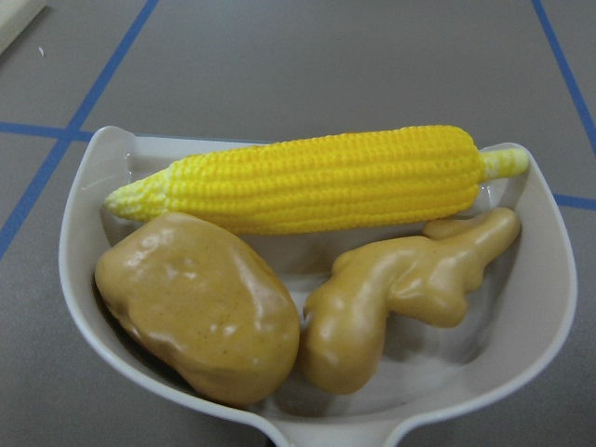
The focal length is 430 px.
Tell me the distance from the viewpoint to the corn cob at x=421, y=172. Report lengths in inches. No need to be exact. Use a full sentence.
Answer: From where the picture was taken, the corn cob at x=421, y=172 is about 9in away.
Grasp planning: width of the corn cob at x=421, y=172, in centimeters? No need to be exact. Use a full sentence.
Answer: The width across the corn cob at x=421, y=172 works out to 5cm.
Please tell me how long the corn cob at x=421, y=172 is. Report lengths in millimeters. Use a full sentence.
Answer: Based on the photo, the length of the corn cob at x=421, y=172 is estimated at 223mm.
